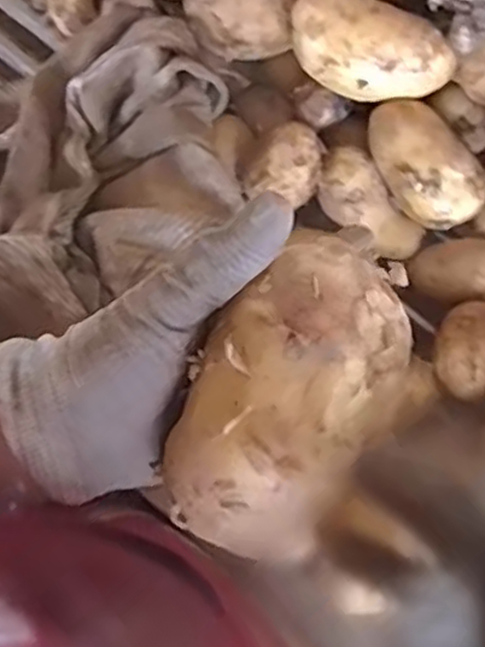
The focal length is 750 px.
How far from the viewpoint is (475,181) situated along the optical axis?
463 mm

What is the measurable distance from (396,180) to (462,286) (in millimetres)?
82

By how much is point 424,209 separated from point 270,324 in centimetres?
23.3

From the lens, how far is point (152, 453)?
30.2 centimetres

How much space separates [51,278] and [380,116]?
229 millimetres

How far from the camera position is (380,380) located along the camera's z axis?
10.89 inches

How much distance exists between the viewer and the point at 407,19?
44.7cm

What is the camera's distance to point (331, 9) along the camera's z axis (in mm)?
440

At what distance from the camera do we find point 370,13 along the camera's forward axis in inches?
17.42

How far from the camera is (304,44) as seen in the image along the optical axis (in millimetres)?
446

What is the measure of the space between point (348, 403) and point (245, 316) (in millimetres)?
49

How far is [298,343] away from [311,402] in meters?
0.022

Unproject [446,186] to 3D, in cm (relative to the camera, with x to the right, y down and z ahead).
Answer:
(12.9, -8.7, 45.6)

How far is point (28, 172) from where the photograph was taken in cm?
45.8

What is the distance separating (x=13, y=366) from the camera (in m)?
0.302

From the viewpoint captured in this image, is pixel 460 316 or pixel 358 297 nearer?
pixel 358 297

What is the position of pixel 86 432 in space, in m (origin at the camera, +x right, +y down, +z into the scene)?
(-0.057, 0.040, 0.294)

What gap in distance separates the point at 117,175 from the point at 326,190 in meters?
0.133

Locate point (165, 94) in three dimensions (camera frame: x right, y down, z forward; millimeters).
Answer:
(-47, -144, 467)

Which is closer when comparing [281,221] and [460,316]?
[281,221]
